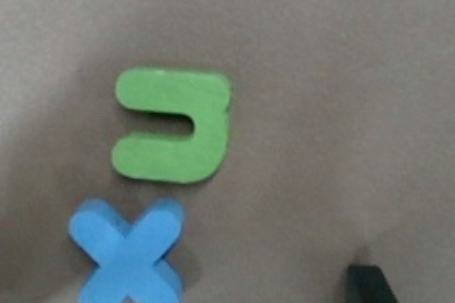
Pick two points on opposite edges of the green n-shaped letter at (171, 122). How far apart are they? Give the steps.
Real size ≈ 2.3 cm
Opposite edges: (167, 180), (175, 69)
Size in pixels = sqrt((175 - 167)^2 + (180 - 69)^2) = 111 px
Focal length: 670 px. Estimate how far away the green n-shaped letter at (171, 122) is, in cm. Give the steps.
Depth = focal length * real size / size in pixels = 670 * 2.3 / 111 = 13.9 cm
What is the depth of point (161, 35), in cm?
14.5
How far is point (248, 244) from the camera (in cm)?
14.7
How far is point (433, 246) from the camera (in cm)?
14.4
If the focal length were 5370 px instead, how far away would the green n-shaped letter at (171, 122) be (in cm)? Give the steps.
Depth = focal length * real size / size in pixels = 5370 * 2.3 / 111 = 111.3 cm
